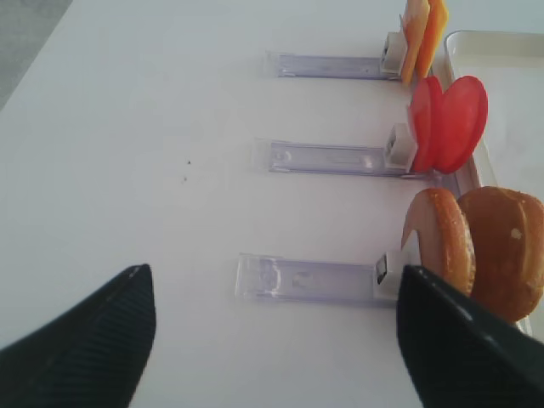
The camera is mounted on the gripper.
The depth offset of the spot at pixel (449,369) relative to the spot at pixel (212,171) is -31.0 centimetres.
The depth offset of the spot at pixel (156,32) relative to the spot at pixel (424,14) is 12.8 centimetres.
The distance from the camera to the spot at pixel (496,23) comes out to 52.1 centimetres.
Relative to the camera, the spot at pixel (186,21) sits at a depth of 53.8 centimetres.
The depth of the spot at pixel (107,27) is 53.3 centimetres.
